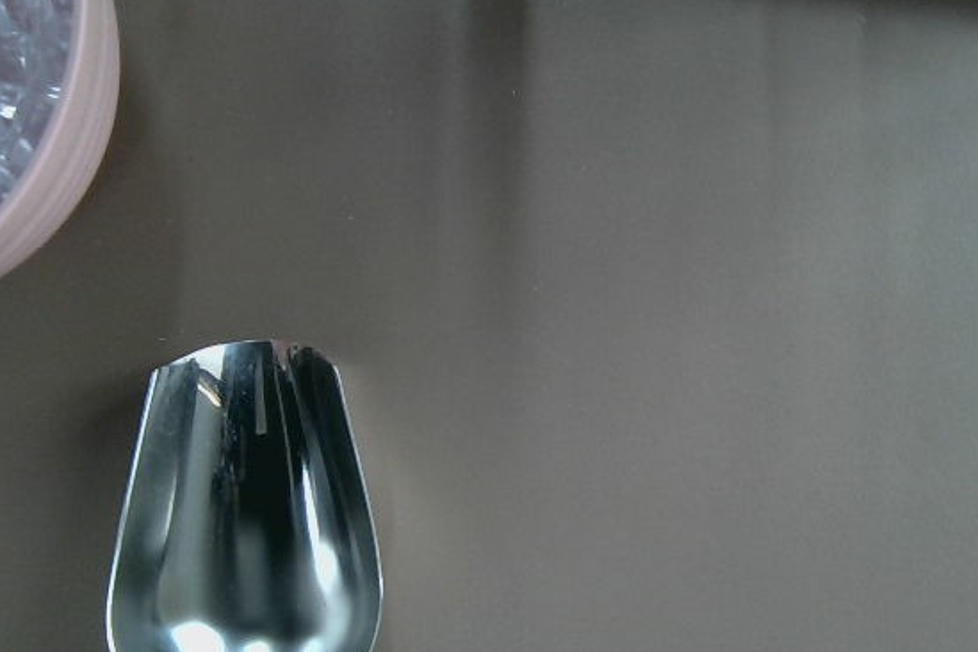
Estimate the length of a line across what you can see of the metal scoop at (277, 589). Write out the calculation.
Real size ≈ 9.8 cm
Opposite edges: (115, 563), (380, 606)
Apparent size = √((380 - 115)² + (606 - 563)²) = 268 px
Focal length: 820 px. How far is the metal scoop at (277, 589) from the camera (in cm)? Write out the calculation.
Distance = focal length × real size / apparent size = 820 × 9.8 / 268 = 30.0 cm
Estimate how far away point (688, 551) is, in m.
0.345
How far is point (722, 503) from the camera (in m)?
0.346
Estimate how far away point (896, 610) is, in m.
0.352
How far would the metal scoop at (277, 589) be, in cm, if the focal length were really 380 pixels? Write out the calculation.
Distance = focal length × real size / apparent size = 380 × 9.8 / 268 = 13.9 cm
